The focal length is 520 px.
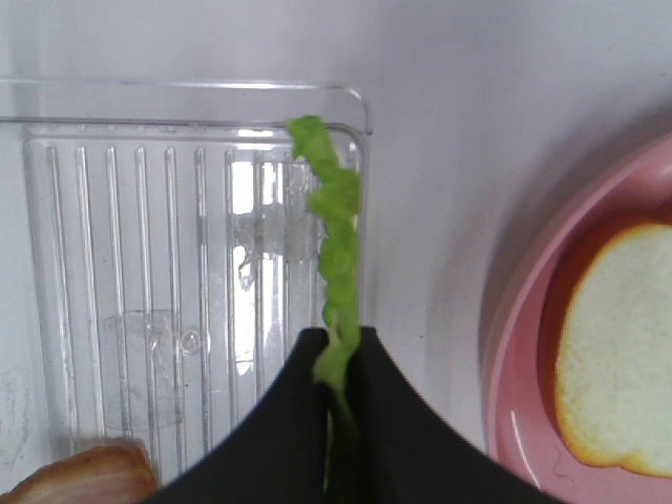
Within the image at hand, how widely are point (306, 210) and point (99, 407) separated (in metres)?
0.12

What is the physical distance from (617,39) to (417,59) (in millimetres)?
73

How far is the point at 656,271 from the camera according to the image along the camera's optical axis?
0.18 meters

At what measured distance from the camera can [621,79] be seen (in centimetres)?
19.3

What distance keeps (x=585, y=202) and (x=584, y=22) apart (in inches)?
2.66

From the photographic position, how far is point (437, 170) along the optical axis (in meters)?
0.20

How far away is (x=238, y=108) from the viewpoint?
194 mm

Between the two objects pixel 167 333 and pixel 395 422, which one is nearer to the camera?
pixel 395 422

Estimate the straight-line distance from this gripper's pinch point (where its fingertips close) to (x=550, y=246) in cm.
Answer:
9.2

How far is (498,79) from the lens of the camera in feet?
0.63

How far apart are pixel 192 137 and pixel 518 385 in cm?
15.3

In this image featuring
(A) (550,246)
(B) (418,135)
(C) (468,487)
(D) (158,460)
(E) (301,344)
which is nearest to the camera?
(C) (468,487)

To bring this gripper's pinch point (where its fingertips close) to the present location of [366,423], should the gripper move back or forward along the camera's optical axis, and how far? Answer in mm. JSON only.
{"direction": "back", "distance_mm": 41}

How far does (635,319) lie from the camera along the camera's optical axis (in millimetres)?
184

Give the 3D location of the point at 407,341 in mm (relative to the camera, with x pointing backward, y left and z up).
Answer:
(-212, -30, -46)

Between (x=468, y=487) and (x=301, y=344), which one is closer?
(x=468, y=487)

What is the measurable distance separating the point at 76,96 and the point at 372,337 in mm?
150

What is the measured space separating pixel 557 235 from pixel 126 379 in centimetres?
17.4

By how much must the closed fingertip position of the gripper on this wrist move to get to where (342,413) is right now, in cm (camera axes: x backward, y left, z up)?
(2.3, -0.2, -0.3)

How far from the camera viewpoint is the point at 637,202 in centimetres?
18.7

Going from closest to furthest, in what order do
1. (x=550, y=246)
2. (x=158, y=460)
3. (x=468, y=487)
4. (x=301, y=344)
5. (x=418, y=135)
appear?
(x=468, y=487) → (x=301, y=344) → (x=550, y=246) → (x=418, y=135) → (x=158, y=460)

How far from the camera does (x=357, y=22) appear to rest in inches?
7.41

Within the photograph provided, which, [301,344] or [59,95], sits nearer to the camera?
[301,344]

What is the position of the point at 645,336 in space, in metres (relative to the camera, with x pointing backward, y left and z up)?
(-0.185, -0.110, -0.038)

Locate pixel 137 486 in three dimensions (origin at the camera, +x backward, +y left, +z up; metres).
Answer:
(-0.217, 0.082, -0.107)

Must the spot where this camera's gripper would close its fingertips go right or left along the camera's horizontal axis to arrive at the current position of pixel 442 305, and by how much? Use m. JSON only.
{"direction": "right", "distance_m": 0.044}

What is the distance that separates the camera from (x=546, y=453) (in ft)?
0.71
